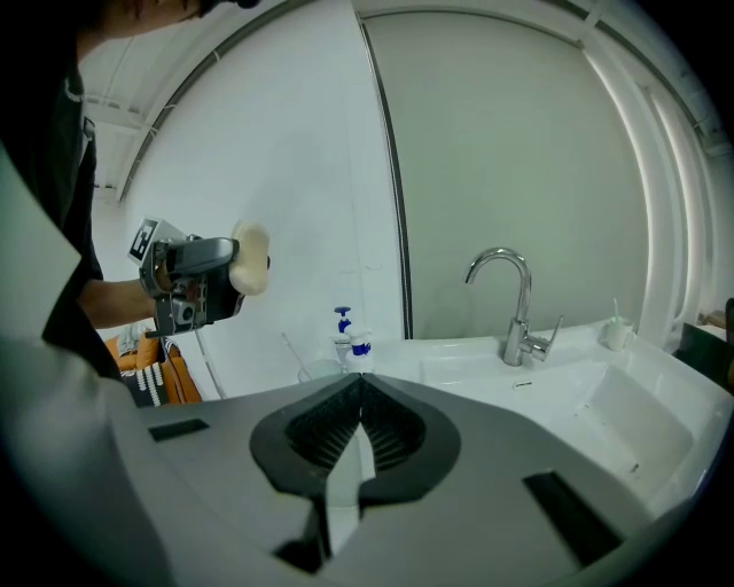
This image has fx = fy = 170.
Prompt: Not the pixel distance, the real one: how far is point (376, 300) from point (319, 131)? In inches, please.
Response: Just about 19.8 inches.

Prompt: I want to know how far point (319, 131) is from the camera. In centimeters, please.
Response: Roughly 37.7 centimeters from the viewpoint.

